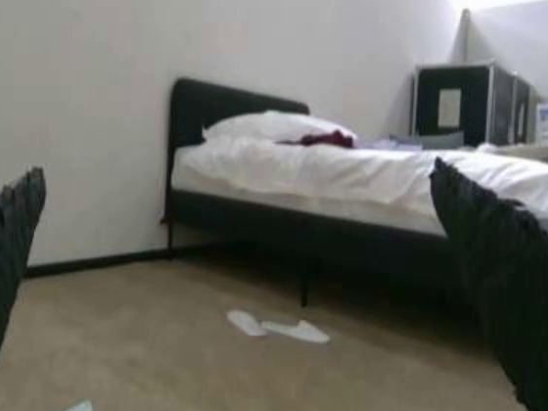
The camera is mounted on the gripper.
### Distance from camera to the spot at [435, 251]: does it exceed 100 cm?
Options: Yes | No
Yes

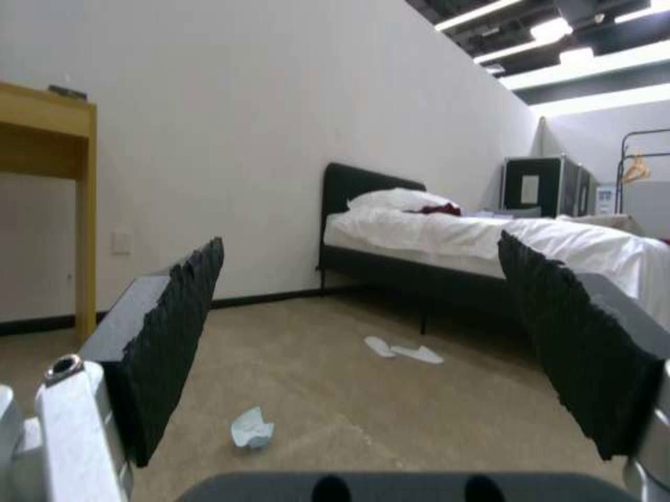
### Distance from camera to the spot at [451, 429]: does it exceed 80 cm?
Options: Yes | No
Yes

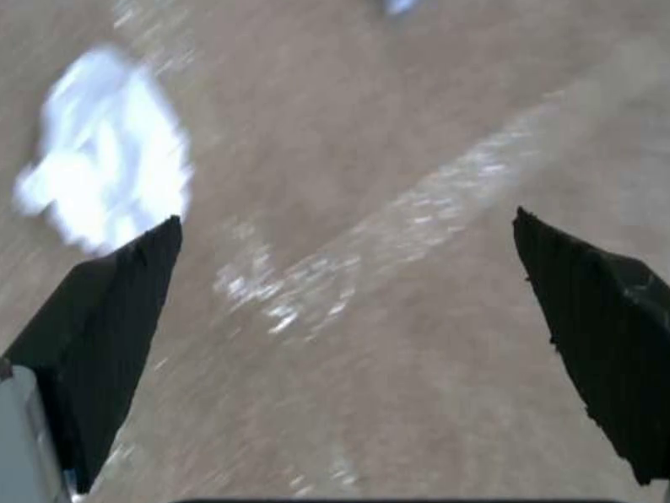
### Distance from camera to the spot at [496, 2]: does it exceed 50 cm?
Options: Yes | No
No

